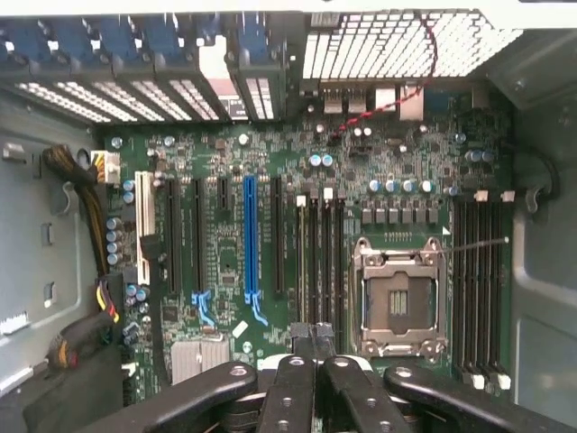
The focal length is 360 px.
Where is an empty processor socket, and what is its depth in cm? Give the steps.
Location: (397, 297)
Edges: (397, 356), (398, 251)
Size in the image = √((398 − 397)² + (356 − 251)²) = 105 px
Physical size ≈ 8.4 cm
Distance = focal length × physical size / size in the image = 360 × 8.4 / 105 = 28.8 cm
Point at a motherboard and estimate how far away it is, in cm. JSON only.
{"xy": [271, 271], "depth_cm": 28.4}
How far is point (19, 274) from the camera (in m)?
0.201
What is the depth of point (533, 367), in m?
0.263
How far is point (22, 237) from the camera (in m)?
0.203
